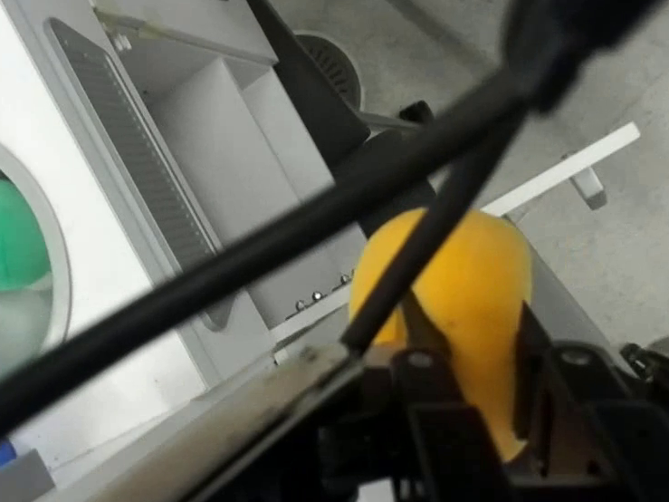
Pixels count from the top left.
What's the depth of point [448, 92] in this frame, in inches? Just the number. 45.6
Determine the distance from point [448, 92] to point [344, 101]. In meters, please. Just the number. 0.463
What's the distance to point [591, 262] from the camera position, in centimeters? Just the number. 111.4
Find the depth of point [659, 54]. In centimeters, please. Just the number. 103.4
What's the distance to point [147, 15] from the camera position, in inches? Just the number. 18.8
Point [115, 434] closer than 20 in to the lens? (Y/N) Y
